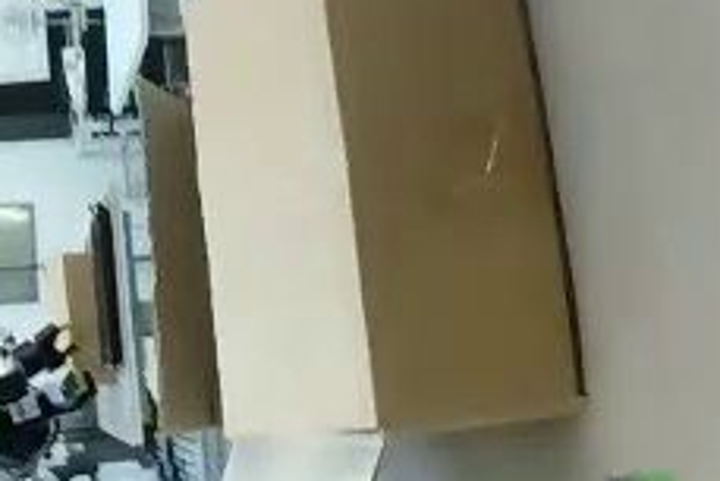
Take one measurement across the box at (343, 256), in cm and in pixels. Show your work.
Real span ~ 17.8 cm
Opposite edges: (209, 256), (564, 256)
Span in pixels = 564 - 209 = 355 px
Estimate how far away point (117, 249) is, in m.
2.636
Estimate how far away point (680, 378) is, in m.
0.425
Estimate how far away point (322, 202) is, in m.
0.500
